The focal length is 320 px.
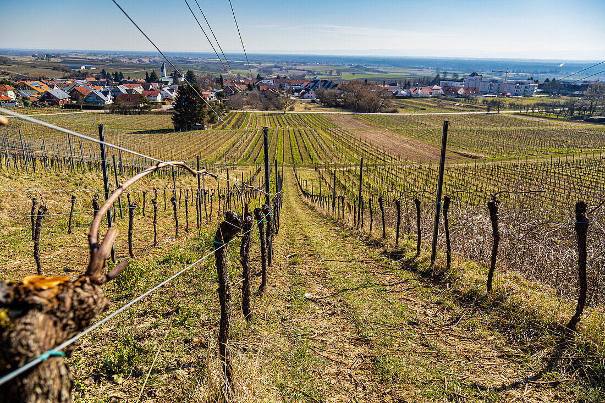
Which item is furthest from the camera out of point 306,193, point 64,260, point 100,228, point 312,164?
point 312,164

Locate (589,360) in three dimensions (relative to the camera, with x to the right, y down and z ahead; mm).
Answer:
(3249, 1807, 3658)

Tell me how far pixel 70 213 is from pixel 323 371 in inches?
277

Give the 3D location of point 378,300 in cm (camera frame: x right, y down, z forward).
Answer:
(130, 171, 557)

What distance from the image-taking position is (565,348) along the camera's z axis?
3.95 m

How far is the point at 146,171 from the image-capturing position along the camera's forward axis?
6.68 feet

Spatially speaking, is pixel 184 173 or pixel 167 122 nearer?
pixel 184 173

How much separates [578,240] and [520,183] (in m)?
30.8

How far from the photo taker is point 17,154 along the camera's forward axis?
17.7 m

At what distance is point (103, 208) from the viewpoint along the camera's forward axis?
5.41 feet

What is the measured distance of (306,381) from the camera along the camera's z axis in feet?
11.8

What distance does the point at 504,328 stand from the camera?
4.51 meters

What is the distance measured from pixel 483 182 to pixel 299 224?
25.7 meters

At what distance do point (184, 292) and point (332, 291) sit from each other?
8.53 ft

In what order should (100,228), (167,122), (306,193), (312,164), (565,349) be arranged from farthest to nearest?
(167,122) → (312,164) → (306,193) → (100,228) → (565,349)

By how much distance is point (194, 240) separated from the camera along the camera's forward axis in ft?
30.1

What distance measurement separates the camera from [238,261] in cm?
711

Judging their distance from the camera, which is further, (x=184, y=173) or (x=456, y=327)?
(x=184, y=173)

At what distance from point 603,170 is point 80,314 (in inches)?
1838

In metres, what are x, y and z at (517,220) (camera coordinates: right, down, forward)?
(5.12, 0.44, 7.67)

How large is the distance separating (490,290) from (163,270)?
586 centimetres

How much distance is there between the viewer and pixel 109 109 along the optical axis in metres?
61.7

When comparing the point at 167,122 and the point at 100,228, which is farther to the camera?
the point at 167,122
